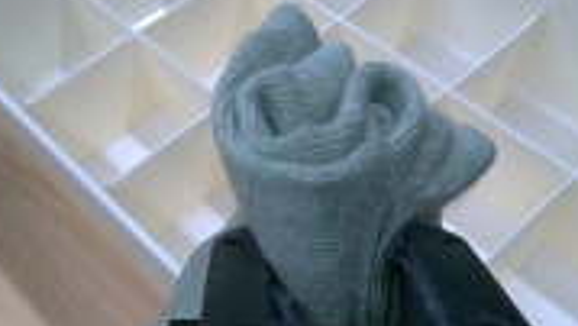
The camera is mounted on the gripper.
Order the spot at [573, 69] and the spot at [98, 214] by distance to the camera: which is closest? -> The spot at [98, 214].
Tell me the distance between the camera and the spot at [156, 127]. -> About 32.8 cm.
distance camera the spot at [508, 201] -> About 28.4 cm.
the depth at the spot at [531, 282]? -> About 27.3 cm.
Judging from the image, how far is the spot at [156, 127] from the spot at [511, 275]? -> About 16.9 cm.
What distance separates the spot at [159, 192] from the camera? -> About 27.4 cm.
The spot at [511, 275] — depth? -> About 27.4 cm.
